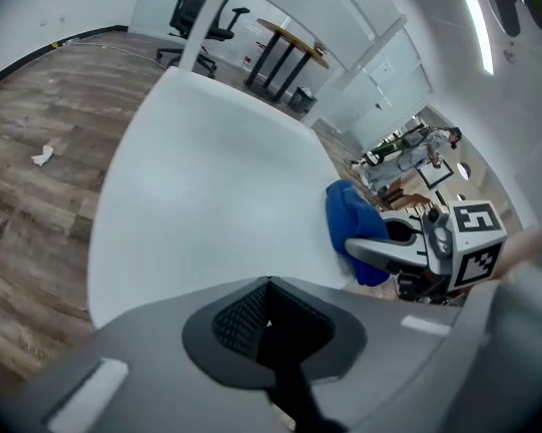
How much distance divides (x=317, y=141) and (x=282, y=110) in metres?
1.664

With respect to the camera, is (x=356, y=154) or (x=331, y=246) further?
(x=356, y=154)

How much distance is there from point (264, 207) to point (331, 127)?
321.2 cm

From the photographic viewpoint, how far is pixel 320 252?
0.627 feet

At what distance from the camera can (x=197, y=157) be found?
0.460ft

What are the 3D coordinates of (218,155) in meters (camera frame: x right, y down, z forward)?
(-0.059, -0.069, 0.158)

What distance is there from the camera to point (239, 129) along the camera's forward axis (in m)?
0.201

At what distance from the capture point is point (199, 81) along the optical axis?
0.197 meters

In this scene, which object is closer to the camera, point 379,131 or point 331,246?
point 331,246

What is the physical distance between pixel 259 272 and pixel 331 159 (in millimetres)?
1870

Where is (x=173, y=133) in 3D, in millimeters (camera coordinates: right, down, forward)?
(-106, -88, 132)

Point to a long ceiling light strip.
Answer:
(479, 19)

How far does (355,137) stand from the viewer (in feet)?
9.634

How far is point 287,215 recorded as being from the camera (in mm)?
183

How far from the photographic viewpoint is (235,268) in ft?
0.399

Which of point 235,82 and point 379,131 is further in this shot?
point 379,131

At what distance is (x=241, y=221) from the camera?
0.144 meters

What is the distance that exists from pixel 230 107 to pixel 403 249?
1.054 ft
